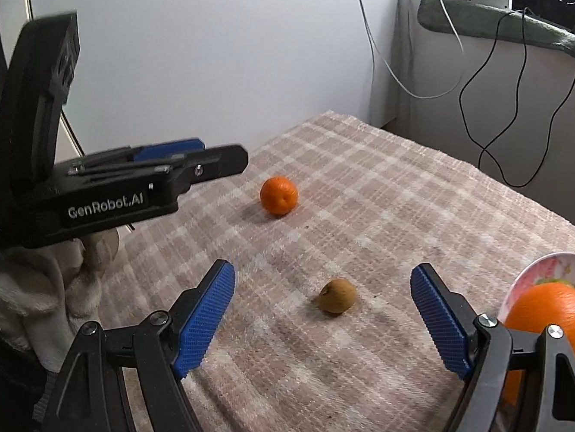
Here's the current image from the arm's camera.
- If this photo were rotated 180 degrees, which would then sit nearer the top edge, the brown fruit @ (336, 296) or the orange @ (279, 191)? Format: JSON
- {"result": "the brown fruit"}
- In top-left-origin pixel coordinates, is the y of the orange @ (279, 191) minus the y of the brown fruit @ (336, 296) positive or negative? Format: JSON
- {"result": "negative"}
